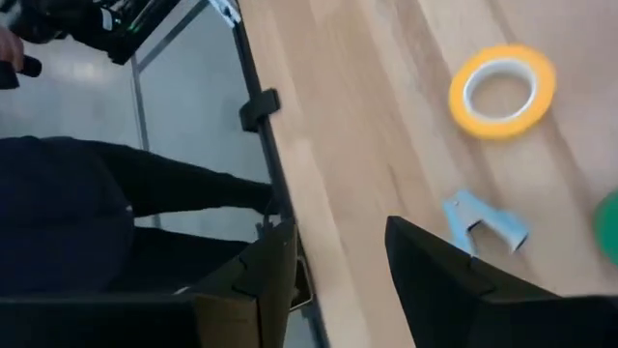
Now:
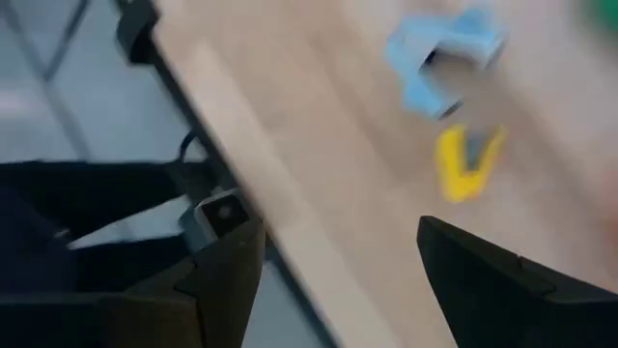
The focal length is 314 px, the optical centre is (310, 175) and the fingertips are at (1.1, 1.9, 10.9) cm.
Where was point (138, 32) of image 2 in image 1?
[258, 115]
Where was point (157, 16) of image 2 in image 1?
[278, 108]
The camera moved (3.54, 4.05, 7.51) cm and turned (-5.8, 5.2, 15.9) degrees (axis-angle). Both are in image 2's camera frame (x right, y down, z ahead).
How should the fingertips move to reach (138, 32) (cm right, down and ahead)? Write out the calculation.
In image 1: (258, 115)
Lens distortion: small
With the camera's turn undone = (258, 115) rotated by (5.8, -5.2, -15.9) degrees = (207, 102)
Disparity in y = 102 − 32 = 70 px
Pixels from centre = 102 − 175 = -73 px
Depth = (focal length × move down − pixels from centre × move ahead) ÷ disparity = (314 × 4.05 − (-73) × 7.51) ÷ 70 = (1271.7 − (-548.23)) ÷ 70 = 1819.93 ÷ 70 = 26.0 cm
Right of the camera ≈ -14.4 cm
Down from the camera ≈ -12.0 cm
From the fingertips = (right, down, depth) − fingertips = (-14.4, -12.0, 26.0) − (1.1, 1.9, 10.9) = (-15.5, -13.9, 15.1) cm
Between the fingers? no
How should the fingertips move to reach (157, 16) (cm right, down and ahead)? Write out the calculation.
In image 1: (278, 108)
Lens distortion: small
With the camera's turn undone = (278, 108) rotated by (5.8, -5.2, -15.9) degrees = (225, 89)
Disparity in y = 89 − 16 = 73 px
Pixels from centre = 89 − 175 = -86 px
Depth = (focal length × move down − pixels from centre × move ahead) ÷ disparity = (314 × 4.05 − (-86) × 7.51) ÷ 73 = (1271.7 − (-645.86)) ÷ 73 = 1917.56 ÷ 73 = 26.3 cm
Right of the camera ≈ -12.9 cm
Down from the camera ≈ -13.5 cm
From the fingertips = (right, down, depth) − fingertips = (-12.9, -13.5, 26.3) − (1.1, 1.9, 10.9) = (-14.0, -15.4, 15.4) cm
Between the fingers? no
